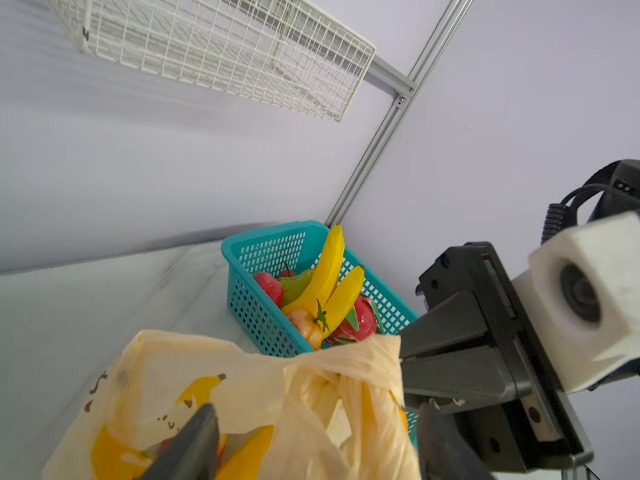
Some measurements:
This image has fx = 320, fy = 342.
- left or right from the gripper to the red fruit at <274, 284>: left
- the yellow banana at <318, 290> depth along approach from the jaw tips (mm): 323
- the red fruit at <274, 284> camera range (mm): 473
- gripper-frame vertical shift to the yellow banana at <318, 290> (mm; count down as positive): 178
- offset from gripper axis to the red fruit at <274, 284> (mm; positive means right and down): -65, 177
